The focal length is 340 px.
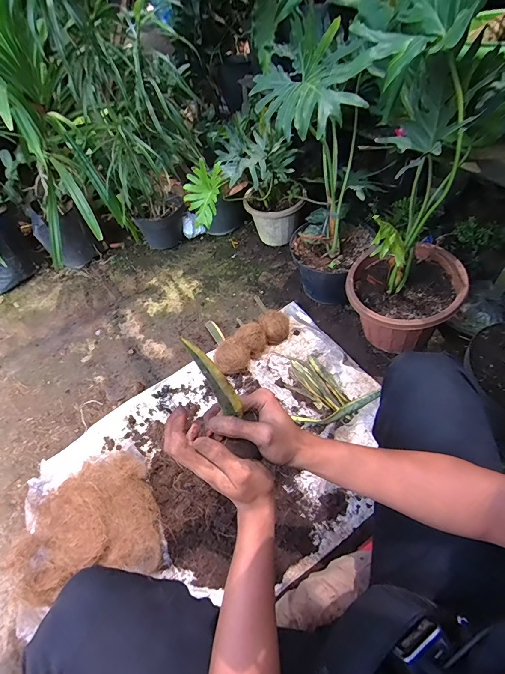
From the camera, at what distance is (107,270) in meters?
1.390

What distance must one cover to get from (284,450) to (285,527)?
1.717ft

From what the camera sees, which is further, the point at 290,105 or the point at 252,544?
the point at 290,105

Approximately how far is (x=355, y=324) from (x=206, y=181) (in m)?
0.660

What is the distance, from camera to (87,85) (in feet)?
3.188

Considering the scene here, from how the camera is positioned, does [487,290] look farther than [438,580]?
Yes

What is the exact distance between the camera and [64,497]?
78.0 cm

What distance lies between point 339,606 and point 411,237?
30.84 inches

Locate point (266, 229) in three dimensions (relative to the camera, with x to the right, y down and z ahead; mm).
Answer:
(55, -421, 1323)

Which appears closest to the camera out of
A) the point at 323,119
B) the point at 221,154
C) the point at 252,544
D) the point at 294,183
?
the point at 252,544

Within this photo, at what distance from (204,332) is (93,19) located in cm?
89.5

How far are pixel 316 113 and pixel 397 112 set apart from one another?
0.244 m

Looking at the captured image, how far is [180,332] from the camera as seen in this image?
1168 mm

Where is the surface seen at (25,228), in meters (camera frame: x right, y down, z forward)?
(-1.026, -0.488, 1.519)

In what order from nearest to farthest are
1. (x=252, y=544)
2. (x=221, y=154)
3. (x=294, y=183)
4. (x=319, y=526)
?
1. (x=252, y=544)
2. (x=319, y=526)
3. (x=221, y=154)
4. (x=294, y=183)

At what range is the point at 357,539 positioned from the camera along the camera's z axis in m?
0.764

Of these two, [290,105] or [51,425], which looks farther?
[51,425]

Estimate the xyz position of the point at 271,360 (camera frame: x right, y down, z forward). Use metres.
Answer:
(0.060, 0.073, 1.057)

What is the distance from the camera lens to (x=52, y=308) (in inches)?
50.58

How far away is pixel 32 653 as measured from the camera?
33.6cm

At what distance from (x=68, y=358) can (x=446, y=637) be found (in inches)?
45.80

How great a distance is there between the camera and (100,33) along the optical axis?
0.910 m

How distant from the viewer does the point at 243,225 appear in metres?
1.483
